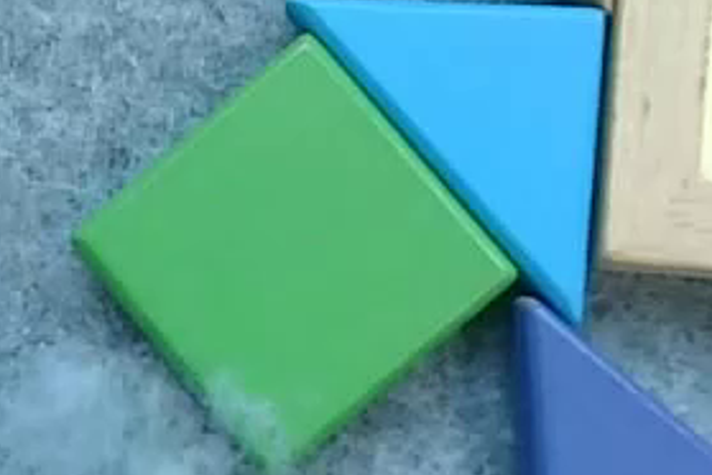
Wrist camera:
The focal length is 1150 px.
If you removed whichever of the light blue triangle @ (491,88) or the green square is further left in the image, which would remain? the light blue triangle
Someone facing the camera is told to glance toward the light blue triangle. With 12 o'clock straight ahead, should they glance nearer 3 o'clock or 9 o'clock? 9 o'clock
